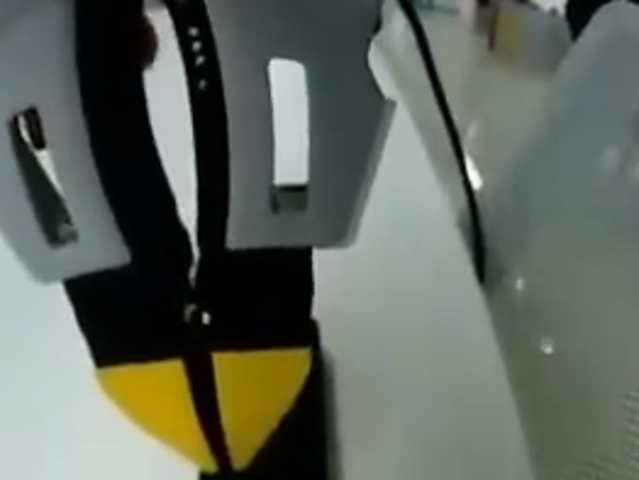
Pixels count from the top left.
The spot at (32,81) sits 7.7 cm from the camera.
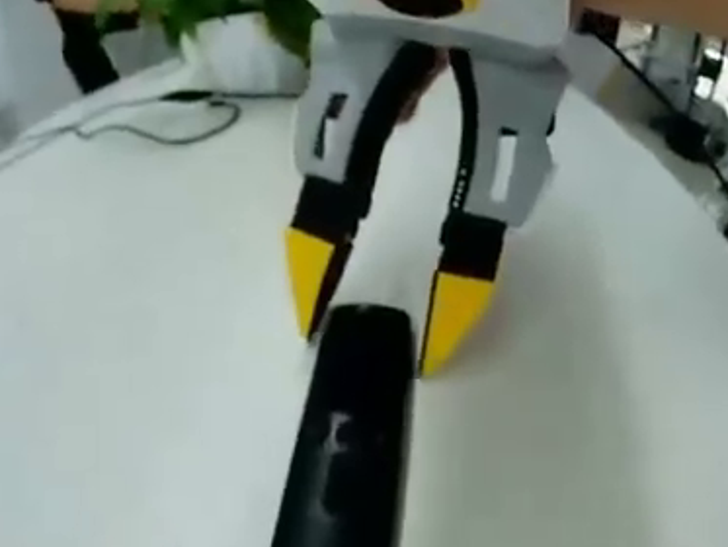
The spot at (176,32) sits 44.6 cm from the camera.
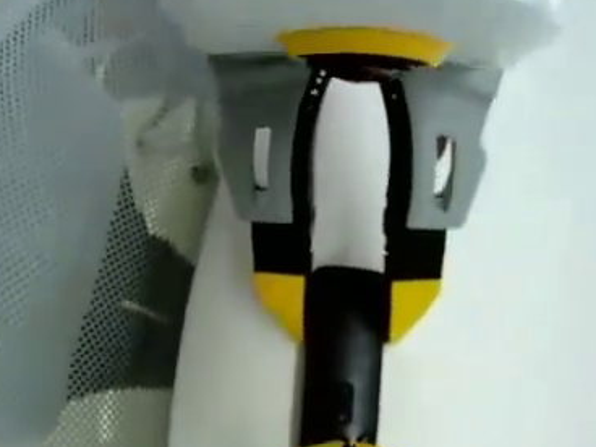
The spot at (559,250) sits 17.5 cm from the camera.
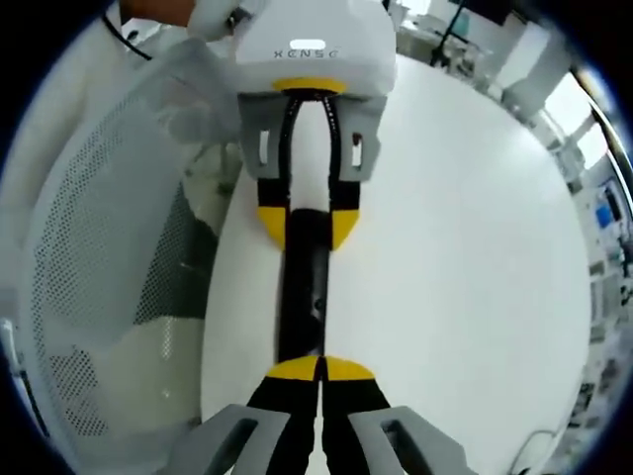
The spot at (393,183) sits 22.1 cm from the camera.
